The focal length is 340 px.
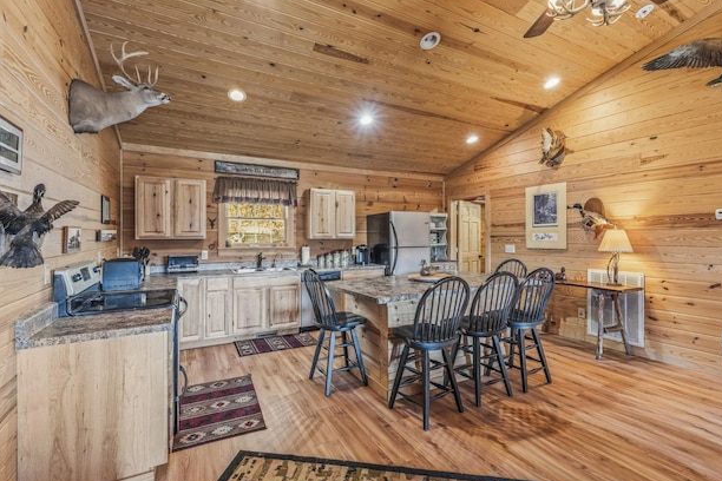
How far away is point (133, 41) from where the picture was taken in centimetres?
287

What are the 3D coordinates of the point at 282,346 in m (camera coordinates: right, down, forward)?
(-0.96, 1.28, 4.16)

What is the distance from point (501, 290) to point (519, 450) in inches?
43.2

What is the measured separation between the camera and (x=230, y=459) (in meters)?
2.07

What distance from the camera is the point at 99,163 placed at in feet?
10.2

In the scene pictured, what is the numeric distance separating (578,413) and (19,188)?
374cm

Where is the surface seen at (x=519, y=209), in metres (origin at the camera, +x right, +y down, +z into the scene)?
(2.36, -0.47, 5.12)

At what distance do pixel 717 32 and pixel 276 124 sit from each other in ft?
15.2

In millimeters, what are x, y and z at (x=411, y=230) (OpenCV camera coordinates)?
(789, -160, 5431)

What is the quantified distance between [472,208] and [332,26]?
4810mm

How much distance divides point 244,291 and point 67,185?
2368mm

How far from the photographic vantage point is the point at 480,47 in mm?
3512

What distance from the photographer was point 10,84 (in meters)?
1.51

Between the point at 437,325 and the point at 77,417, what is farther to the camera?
the point at 437,325

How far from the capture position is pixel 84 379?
65.3 inches

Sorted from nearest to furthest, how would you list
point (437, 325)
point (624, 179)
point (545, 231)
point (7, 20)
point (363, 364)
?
point (7, 20) < point (437, 325) < point (363, 364) < point (624, 179) < point (545, 231)

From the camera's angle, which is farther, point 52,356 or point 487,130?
point 487,130

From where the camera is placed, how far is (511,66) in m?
3.86

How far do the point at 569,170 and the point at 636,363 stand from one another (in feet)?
7.87

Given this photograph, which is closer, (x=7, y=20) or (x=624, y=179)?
(x=7, y=20)

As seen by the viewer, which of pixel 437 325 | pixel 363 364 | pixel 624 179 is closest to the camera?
pixel 437 325

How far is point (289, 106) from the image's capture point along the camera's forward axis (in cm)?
401

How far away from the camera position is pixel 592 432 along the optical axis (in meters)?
2.36
